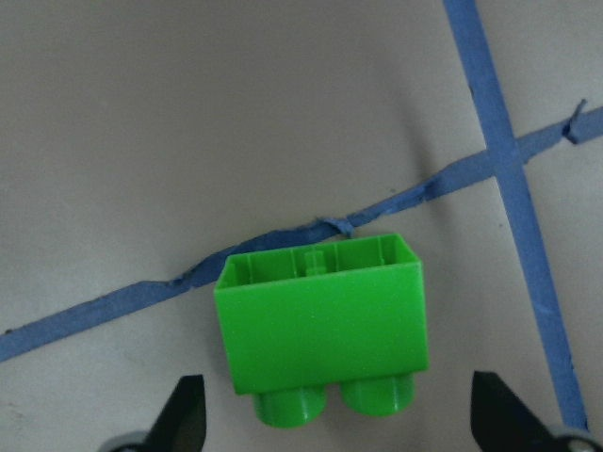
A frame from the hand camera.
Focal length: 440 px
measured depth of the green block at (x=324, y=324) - 13 cm
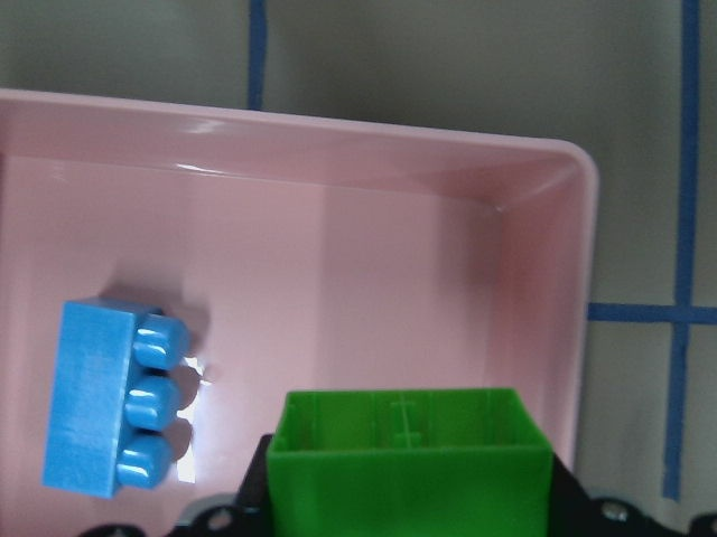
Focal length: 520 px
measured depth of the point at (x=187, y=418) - 30 cm
